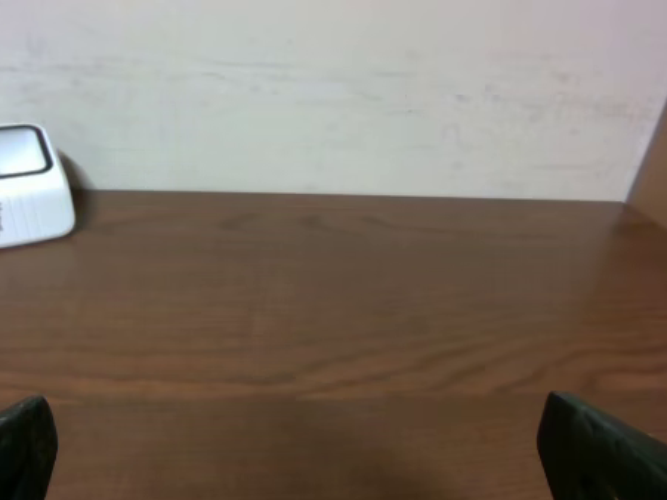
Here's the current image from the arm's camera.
the white barcode scanner distance from fingertips (millimetres)	436
